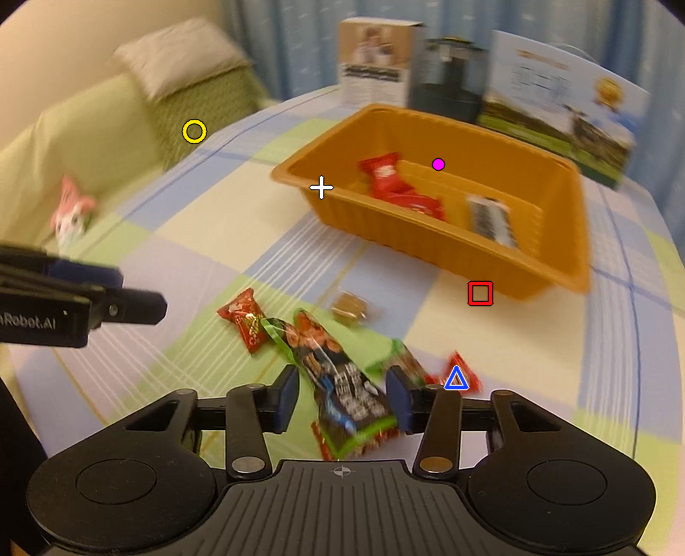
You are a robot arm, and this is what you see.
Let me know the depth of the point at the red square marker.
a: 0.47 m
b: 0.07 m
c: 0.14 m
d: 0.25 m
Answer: d
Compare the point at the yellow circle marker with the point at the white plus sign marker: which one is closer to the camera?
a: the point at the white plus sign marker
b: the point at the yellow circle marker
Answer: a
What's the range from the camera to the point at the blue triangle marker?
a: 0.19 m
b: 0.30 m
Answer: a
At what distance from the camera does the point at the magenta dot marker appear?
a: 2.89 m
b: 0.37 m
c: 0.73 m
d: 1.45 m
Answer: b
